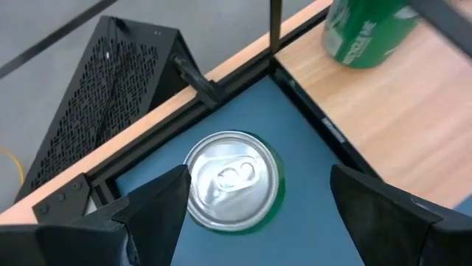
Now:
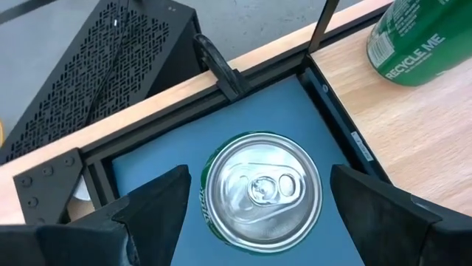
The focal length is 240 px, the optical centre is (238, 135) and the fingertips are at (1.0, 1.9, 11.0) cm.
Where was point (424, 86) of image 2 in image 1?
[381, 66]
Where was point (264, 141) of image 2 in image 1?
[225, 138]
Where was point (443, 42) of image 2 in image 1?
[376, 26]
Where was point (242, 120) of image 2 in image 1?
[225, 124]
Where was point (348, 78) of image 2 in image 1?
[312, 70]
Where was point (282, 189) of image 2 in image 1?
[243, 175]
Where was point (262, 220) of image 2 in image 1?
[230, 203]
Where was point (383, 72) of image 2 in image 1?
[340, 60]
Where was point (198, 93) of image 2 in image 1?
[182, 107]
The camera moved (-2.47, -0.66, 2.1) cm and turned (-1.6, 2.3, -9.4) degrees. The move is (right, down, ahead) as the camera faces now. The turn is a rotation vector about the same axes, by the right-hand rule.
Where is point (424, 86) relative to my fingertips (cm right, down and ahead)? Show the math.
Same point in image 1: (381, 66)
Lens distortion: small
Corrected for the turn = (381, 66) rotated by (1.6, -2.3, 9.4) degrees = (379, 84)
Disparity in x = 379 − 424 = -45 px
Pixels from centre = 379 − 238 = 141 px
Depth = (focal length × move right − pixels from centre × move ahead) ÷ disparity = (240 × (-2.47) − 141 × 2.1) ÷ (-45) = (-592.8 − 296.1) ÷ (-45) = -888.9 ÷ (-45) = 19.8 cm
Right of the camera ≈ 15.6 cm
Down from the camera ≈ -4.1 cm
From the fingertips = (right, down, depth) − fingertips = (15.6, -4.1, 19.8) − (1.0, 1.9, 11.0) = (14.6, -6.0, 8.8) cm
Would closing now pinch that exact spot? no
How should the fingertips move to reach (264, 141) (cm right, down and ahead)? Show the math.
Same point in image 1: (225, 138)
Lens distortion: small
Corrected for the turn = (225, 138) rotated by (1.6, -2.3, 9.4) degrees = (216, 128)
Disparity in x = 216 − 264 = -48 px
Pixels from centre = 216 − 238 = -22 px
Depth = (focal length × move right − pixels from centre × move ahead) ÷ disparity = (240 × (-2.47) − (-22) × 2.1) ÷ (-48) = (-592.8 − (-46.2)) ÷ (-48) = -546.6 ÷ (-48) = 11.4 cm
Right of the camera = (x − centre x) × depth ÷ focal length = (264 − 238) × 11.4 ÷ 240 = 1.2 cm
Down from the camera = (y − centre y) × depth ÷ focal length = (141 − 135) × 11.4 ÷ 240 = 0.3 cm
From the fingertips = (right, down, depth) − fingertips = (1.2, 0.3, 11.4) − (1.0, 1.9, 11.0) = (0.2, -1.6, 0.4) cm
Would closing now pinch that exact spot? maybe
